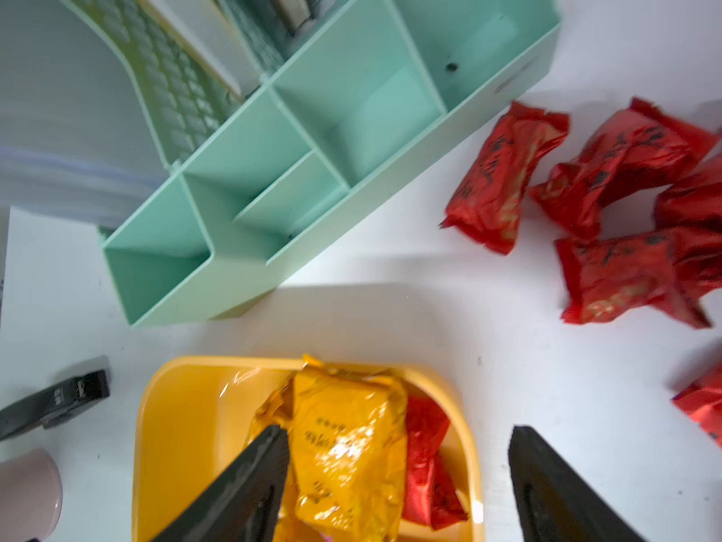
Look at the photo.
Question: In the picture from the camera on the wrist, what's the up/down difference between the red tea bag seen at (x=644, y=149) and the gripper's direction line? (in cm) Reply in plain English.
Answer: In the gripper frame, the vertical correction needed to align with the red tea bag seen at (x=644, y=149) is 7.0 centimetres up.

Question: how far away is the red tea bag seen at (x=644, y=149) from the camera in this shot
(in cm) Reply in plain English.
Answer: Relative to the camera, the red tea bag seen at (x=644, y=149) sits at a depth of 15.9 centimetres.

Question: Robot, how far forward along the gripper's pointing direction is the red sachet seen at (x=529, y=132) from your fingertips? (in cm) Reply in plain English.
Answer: Along where the gripper points, the separation between its tips and the red sachet seen at (x=529, y=132) is 13.7 centimetres.

